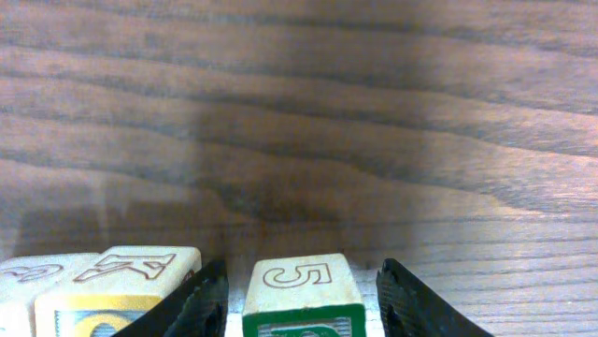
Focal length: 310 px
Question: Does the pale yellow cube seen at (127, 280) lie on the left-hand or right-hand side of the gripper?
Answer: left

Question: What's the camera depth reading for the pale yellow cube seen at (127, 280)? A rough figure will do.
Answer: 77 mm

